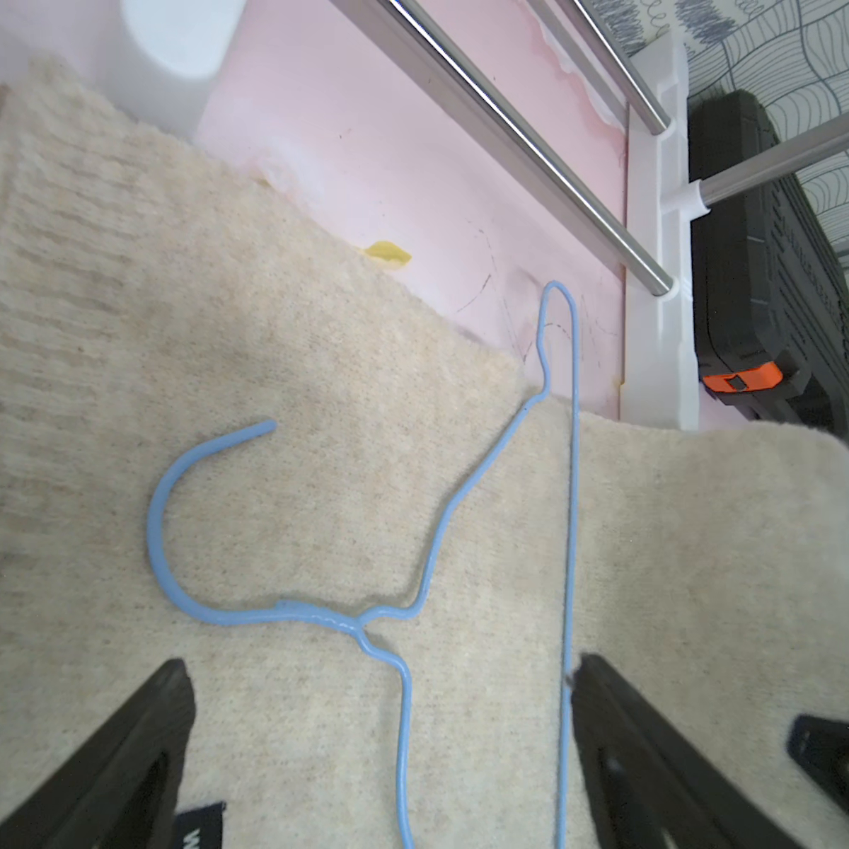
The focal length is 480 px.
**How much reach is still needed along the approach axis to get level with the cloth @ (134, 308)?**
approximately 0.080 metres

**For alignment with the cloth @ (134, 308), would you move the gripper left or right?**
left

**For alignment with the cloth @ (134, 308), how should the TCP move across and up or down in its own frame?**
0.075 metres to the left, then 0.050 metres up

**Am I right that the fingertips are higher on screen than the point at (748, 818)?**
yes

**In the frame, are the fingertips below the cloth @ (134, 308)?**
yes

